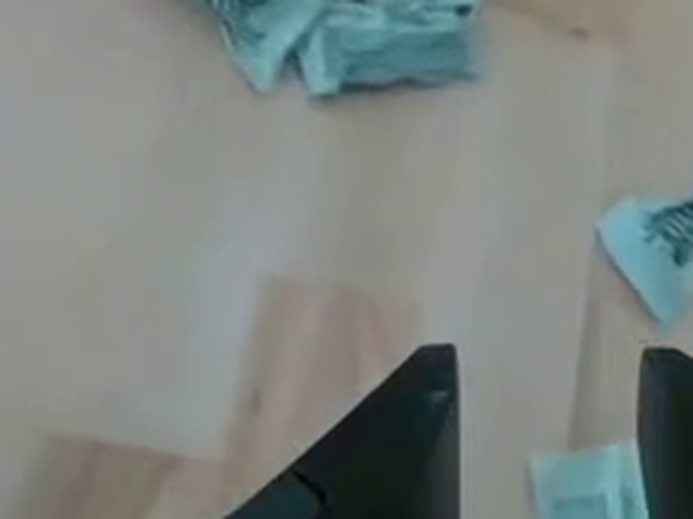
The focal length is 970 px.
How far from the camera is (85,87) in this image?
0.258 metres

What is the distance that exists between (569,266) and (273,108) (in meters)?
0.092

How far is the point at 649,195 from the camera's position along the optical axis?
0.273 metres

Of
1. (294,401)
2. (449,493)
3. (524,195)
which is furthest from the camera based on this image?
(524,195)

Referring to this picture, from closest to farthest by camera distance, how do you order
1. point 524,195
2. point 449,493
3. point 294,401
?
point 449,493 → point 294,401 → point 524,195

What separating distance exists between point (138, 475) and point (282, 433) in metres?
0.035

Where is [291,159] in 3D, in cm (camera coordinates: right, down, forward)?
(-1.4, -2.7, 26.1)

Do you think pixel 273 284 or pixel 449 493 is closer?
pixel 449 493

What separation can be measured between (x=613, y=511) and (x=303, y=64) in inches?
5.66

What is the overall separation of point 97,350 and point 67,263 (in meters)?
0.023

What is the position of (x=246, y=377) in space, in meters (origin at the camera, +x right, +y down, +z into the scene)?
(-0.024, 0.029, 0.246)

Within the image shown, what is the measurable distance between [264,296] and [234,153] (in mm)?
39

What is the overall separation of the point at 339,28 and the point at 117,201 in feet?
0.239

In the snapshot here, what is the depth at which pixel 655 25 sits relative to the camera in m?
0.286

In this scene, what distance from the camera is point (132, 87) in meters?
0.259

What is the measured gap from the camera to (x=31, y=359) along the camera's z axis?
24.1 centimetres

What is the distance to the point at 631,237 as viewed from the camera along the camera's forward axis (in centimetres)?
26.4

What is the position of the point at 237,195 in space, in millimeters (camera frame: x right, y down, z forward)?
(-28, -17, 256)

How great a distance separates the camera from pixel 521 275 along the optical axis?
26.2cm

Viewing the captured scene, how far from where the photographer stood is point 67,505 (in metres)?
0.235

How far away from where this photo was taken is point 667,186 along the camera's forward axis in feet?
0.898
